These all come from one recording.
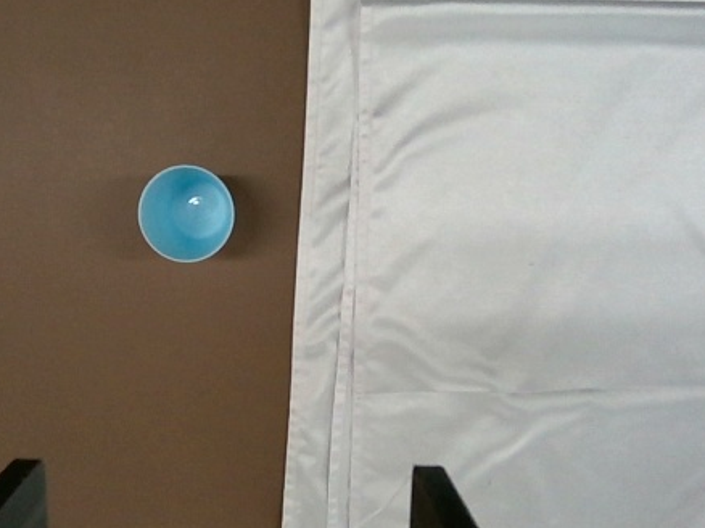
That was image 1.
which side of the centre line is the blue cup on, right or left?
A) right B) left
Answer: B)
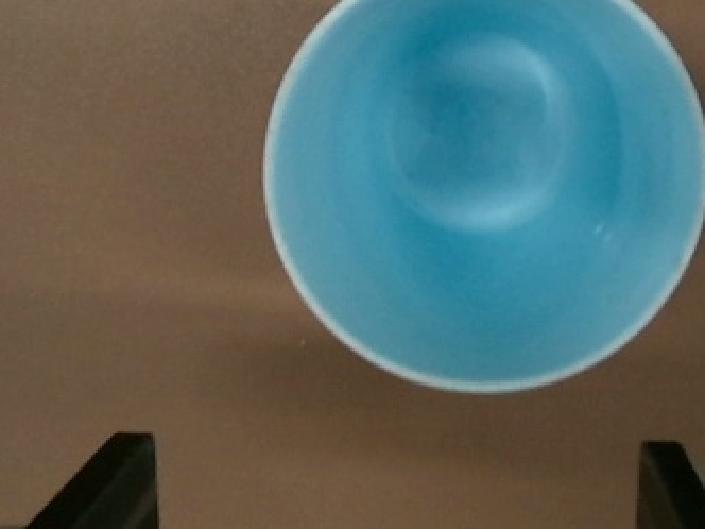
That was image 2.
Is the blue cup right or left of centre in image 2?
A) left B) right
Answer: B)
